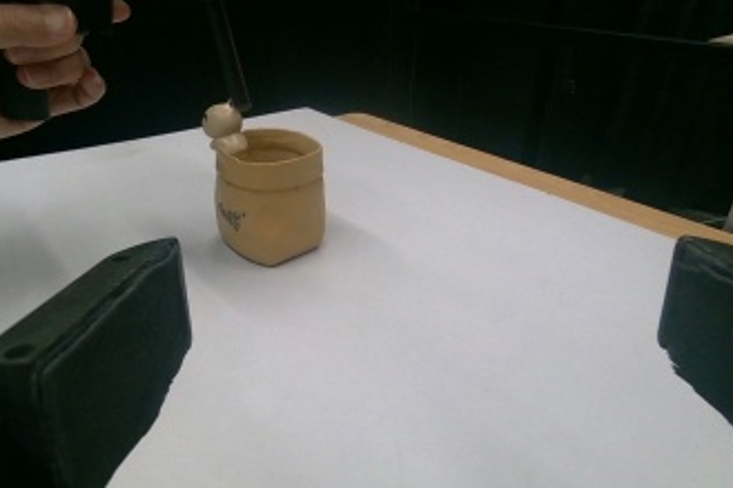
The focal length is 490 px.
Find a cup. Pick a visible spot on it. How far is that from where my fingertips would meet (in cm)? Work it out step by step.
Where the fingertips would meet: pixel (416, 248), depth ≈ 11.2 cm
Cup: pixel (268, 183), depth ≈ 31.1 cm
Ahead = object depth − fingertip depth = 31.1 − 11.2 = 19.9 cm
Right of the fingertips ≈ -7.9 cm
Down from the fingertips ≈ -3.0 cm
Total distance = √(ahead² + right² + down²) = √(19.9² + (-7.9)² + (-3.0)²) = 21.6 cm
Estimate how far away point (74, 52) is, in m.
0.293
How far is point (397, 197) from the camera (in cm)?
45.4
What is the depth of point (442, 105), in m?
1.606
